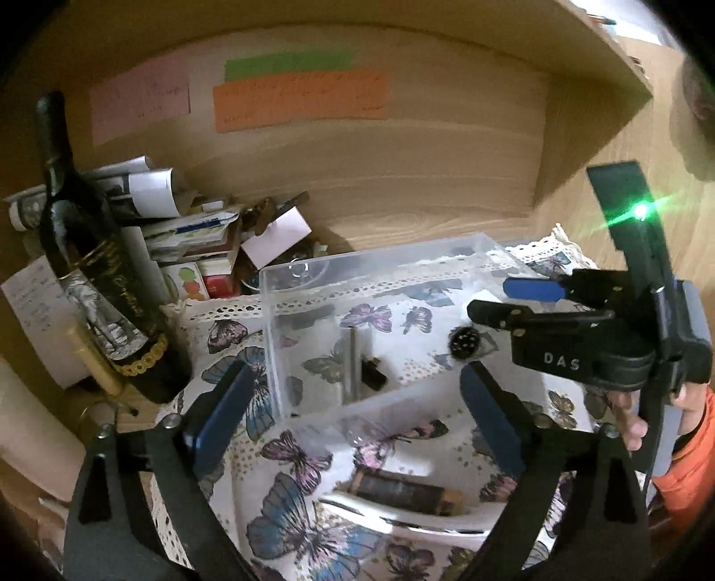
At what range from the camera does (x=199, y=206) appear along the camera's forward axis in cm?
25.0

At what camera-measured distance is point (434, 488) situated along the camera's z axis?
14.6cm

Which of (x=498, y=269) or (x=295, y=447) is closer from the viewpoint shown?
(x=295, y=447)

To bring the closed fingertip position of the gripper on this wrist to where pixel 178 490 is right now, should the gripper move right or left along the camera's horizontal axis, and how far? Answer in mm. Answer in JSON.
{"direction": "left", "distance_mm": 44}

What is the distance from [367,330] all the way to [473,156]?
30.6cm

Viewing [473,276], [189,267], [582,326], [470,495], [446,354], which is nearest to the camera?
[582,326]

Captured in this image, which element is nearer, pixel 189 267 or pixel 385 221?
pixel 189 267

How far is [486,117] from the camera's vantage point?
321 millimetres

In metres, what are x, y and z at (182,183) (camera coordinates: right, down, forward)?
(-0.211, -0.127, 0.264)

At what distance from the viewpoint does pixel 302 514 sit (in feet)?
0.451

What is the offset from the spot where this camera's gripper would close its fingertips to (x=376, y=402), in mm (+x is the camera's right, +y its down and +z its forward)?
(11, 27, 10)

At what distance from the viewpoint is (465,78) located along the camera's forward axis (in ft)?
0.912

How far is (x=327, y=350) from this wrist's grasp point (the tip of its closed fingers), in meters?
0.135

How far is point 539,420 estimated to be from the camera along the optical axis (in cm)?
6.6

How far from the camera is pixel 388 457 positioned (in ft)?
0.570

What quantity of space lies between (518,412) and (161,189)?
260mm

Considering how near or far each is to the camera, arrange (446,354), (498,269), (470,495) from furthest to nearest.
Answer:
(498,269) > (446,354) > (470,495)

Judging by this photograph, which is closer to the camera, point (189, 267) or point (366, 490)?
point (366, 490)

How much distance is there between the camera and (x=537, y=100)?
1.018 ft

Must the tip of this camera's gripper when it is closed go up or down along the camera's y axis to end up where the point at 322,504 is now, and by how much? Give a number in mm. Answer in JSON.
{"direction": "down", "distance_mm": 102}

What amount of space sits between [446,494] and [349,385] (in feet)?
0.401

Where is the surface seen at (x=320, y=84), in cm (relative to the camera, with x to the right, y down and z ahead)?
(-4.3, -23.7, 25.2)

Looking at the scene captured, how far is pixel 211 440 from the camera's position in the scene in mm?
69

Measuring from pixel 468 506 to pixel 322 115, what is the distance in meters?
0.403

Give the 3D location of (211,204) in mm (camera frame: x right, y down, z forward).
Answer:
(-158, -91, 257)

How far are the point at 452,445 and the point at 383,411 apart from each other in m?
0.081

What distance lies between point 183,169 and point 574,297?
0.417m
